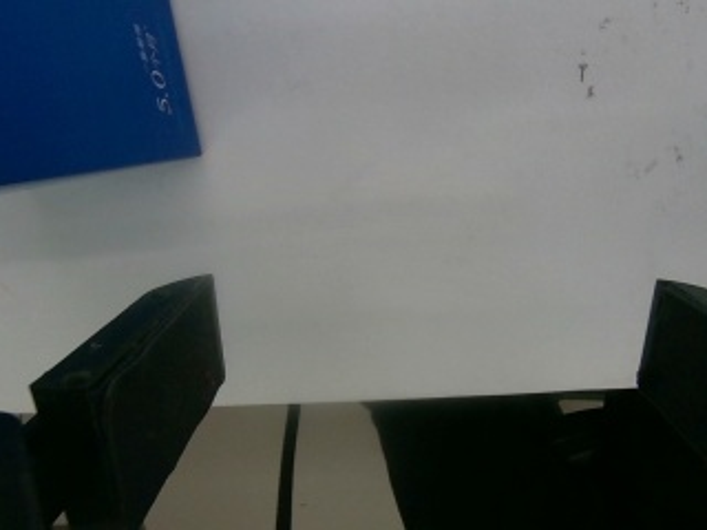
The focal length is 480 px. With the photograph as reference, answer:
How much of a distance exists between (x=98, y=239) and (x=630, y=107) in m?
0.271

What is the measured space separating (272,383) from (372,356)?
0.194 ft

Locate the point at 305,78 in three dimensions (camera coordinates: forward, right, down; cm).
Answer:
(22.4, -2.2, -8.6)

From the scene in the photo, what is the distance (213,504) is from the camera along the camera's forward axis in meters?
1.200

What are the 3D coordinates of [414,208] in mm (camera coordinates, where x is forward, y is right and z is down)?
(236, 30, -28)

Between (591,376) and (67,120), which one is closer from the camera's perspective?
(67,120)

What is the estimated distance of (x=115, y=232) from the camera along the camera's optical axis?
0.257 meters

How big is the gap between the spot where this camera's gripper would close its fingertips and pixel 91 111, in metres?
0.124

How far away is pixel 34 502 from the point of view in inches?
2.23

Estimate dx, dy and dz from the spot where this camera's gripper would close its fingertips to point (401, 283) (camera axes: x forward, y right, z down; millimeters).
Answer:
(135, 9, 2)

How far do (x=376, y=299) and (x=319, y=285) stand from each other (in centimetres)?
3.1

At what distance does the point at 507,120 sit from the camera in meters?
0.219

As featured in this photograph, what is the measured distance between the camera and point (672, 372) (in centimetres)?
8.3

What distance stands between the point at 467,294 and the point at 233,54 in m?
0.162

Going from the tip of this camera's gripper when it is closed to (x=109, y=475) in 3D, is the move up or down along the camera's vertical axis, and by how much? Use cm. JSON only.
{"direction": "down", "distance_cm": 2.0}

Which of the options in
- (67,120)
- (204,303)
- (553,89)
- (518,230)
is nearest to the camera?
(204,303)

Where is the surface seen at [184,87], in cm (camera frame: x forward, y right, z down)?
(22.4, -7.7, -8.1)

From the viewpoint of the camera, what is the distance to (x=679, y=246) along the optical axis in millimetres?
226

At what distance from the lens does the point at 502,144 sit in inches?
8.74

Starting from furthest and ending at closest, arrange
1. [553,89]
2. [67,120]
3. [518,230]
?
[518,230] → [553,89] → [67,120]

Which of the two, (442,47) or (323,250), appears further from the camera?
(323,250)

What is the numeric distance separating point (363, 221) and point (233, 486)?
113.1cm

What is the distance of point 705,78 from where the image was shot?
0.204 metres

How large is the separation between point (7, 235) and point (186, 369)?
0.788 ft

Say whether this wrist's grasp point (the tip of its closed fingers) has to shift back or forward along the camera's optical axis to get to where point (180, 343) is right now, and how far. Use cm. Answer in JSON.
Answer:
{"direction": "back", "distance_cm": 3.2}

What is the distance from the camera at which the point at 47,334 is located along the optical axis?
0.280 metres
